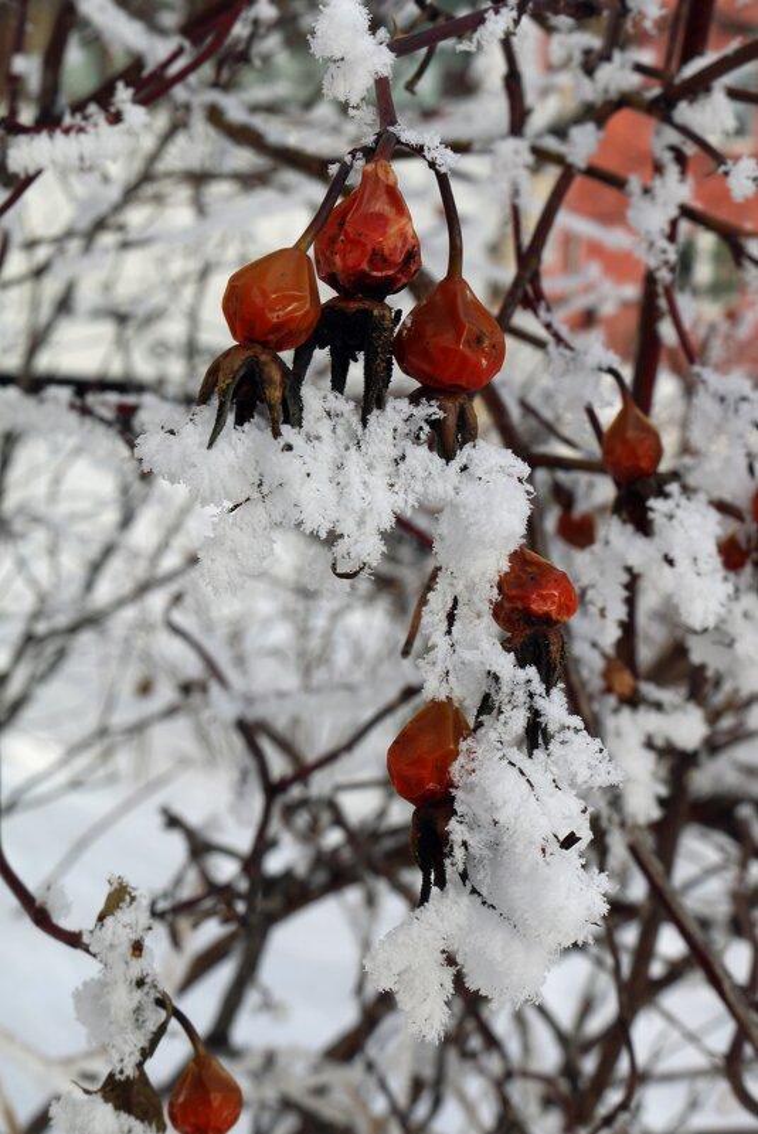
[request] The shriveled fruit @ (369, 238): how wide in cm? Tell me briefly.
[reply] I'd put it at 1.2 centimeters.
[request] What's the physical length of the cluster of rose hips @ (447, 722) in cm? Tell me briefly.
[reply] It measures roughly 4.6 centimeters.
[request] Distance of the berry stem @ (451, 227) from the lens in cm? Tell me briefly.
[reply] 22.2 centimeters from the camera.
